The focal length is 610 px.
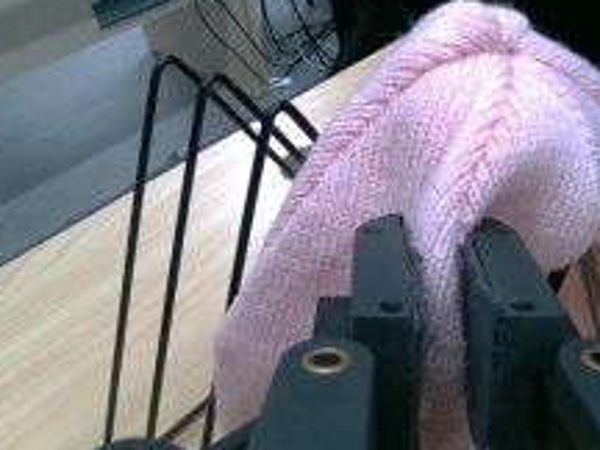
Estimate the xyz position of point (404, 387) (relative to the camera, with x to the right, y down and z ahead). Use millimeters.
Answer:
(14, 21, 78)

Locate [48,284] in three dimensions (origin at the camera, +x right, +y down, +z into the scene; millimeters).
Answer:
(-158, 38, 402)

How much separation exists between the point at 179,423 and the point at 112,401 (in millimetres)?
37

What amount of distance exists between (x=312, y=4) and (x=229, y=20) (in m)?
0.611

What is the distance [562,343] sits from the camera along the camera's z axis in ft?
0.242

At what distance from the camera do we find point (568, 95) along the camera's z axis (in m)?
0.122

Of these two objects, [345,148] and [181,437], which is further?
[181,437]

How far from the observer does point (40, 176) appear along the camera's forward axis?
62.47 inches

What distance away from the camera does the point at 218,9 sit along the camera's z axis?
1609mm

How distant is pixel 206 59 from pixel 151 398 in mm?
1604

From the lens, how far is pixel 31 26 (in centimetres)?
129.2

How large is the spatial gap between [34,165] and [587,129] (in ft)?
5.534

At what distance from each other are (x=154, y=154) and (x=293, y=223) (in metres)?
1.525

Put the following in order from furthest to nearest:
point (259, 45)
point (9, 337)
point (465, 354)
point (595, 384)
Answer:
point (259, 45) > point (9, 337) > point (465, 354) > point (595, 384)

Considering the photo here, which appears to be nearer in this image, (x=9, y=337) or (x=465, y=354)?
(x=465, y=354)

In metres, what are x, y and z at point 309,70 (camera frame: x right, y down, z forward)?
(0.034, -0.469, 1.847)

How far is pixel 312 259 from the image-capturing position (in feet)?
0.403

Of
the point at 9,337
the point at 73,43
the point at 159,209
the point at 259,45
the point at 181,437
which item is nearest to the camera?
the point at 181,437

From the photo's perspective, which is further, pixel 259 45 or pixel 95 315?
pixel 259 45

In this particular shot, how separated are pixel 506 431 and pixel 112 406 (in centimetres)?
27.3

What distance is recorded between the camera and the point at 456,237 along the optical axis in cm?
9.5

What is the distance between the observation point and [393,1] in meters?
1.403

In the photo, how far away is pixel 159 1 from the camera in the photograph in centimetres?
145.2
